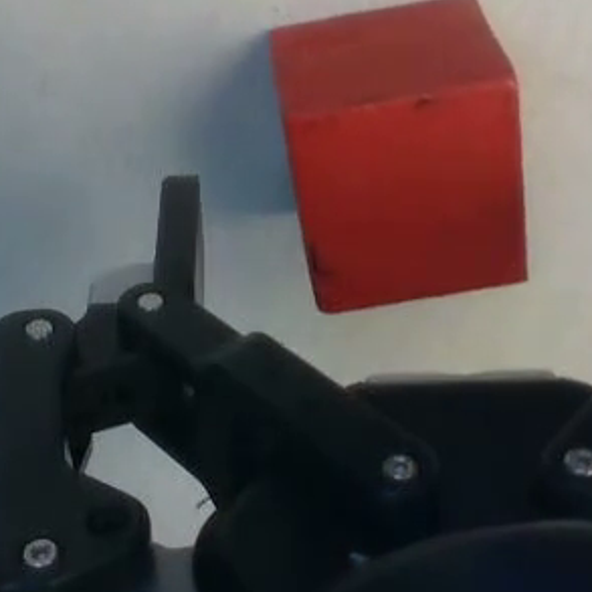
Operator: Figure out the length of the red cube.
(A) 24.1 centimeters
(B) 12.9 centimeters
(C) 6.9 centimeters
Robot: (C) 6.9 centimeters
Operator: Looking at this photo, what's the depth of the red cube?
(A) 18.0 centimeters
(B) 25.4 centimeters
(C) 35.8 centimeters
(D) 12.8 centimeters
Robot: (B) 25.4 centimeters
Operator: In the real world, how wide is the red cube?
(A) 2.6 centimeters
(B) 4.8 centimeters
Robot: (B) 4.8 centimeters
